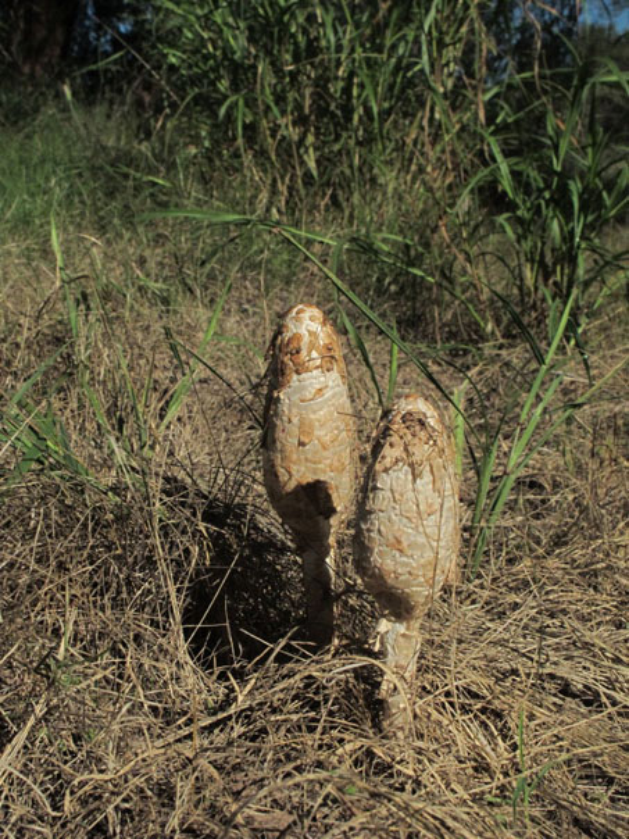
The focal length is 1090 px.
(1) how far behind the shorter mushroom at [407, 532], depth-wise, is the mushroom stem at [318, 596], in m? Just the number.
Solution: 0.087
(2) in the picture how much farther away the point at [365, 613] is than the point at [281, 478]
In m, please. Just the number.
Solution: 0.070
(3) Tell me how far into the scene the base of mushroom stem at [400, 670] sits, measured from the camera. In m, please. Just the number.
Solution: 0.431
